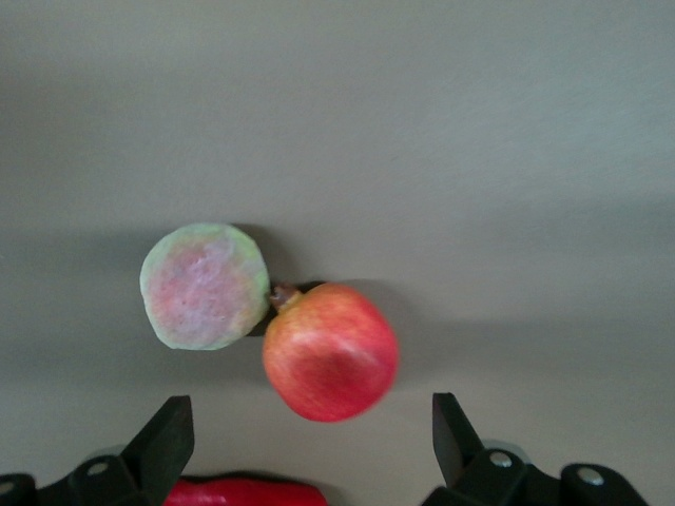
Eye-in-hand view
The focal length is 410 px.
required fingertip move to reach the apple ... Right 0.6 centimetres / up 0.0 centimetres / forward 5.6 centimetres.
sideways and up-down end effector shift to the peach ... Left 6.1 centimetres / up 3.7 centimetres.
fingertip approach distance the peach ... 6.0 centimetres.
